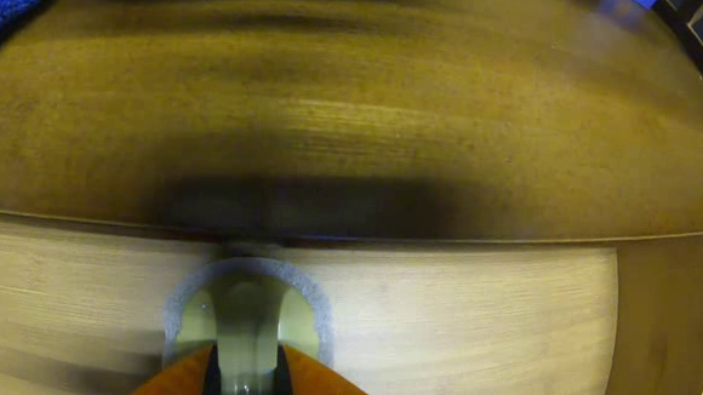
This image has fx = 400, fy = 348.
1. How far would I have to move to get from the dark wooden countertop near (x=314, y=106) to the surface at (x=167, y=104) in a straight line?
It comes to 0.031 m.
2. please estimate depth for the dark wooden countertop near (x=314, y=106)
Looks like 0.081 m.
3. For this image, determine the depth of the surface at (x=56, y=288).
Close to 0.147 m.
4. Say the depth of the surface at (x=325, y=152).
0.078 m or so.
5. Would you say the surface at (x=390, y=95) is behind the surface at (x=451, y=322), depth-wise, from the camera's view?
No.
